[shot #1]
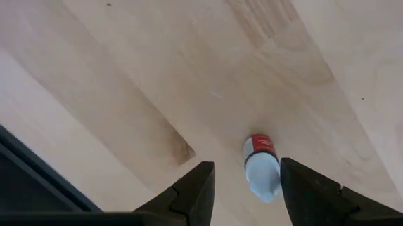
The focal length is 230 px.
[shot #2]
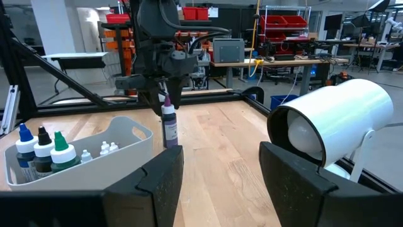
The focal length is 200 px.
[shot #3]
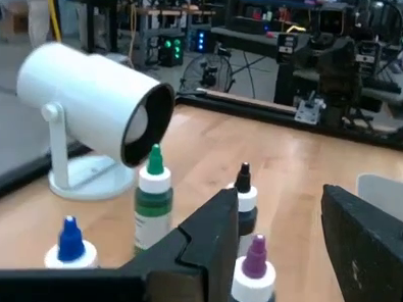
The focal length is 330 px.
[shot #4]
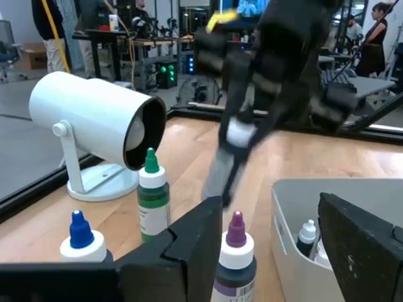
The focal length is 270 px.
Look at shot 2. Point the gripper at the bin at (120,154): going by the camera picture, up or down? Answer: To line up on the bin at (120,154), the camera view shows the gripper should go down.
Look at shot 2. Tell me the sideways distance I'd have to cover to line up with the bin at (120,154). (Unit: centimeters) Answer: Measured left/right from the fingertips, the bin at (120,154) sits 12.7 cm to the left.
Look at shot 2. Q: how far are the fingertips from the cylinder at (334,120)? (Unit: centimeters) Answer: The distance from the fingertips to the cylinder at (334,120) is 21.8 cm.
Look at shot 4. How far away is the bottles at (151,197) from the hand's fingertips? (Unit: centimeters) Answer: From the end effector fingertips to the bottles at (151,197) it is 20.5 cm.
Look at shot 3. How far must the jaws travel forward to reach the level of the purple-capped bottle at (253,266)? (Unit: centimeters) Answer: In the gripper's forward direction, the gap from the tips to the purple-capped bottle at (253,266) measures 5.7 cm.
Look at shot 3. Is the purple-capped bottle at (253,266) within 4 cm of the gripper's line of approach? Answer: Nope.
